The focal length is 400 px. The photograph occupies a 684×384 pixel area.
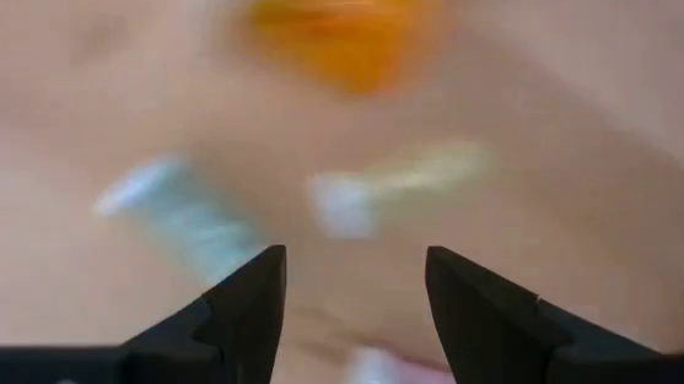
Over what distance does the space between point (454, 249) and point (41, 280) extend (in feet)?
0.580

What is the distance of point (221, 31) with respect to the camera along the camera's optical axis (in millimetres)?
153

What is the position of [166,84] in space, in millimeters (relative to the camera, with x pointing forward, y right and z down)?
(153, -70, -43)

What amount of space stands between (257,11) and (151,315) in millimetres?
134

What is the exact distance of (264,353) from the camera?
80 mm

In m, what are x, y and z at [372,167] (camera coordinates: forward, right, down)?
(0.170, 0.013, -0.010)

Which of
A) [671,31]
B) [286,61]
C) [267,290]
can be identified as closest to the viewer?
[267,290]

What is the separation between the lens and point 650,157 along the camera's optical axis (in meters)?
0.188

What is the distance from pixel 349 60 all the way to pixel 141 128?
88 millimetres

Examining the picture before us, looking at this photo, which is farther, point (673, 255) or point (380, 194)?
point (673, 255)

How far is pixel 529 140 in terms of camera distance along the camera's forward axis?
17.8cm

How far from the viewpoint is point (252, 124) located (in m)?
0.160

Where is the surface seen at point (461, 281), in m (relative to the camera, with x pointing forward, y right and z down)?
(0.084, 0.025, 0.019)

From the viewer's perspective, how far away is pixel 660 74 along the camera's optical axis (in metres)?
0.183

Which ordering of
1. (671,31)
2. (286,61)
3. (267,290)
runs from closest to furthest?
(267,290) → (286,61) → (671,31)

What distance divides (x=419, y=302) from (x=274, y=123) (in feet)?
0.336

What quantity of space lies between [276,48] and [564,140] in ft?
0.433

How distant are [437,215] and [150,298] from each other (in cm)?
12.9

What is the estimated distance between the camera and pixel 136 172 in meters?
0.156

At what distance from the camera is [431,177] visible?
174 mm

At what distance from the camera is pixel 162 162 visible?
15.7cm

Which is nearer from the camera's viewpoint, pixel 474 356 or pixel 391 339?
pixel 474 356

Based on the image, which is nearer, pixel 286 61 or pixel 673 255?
pixel 286 61
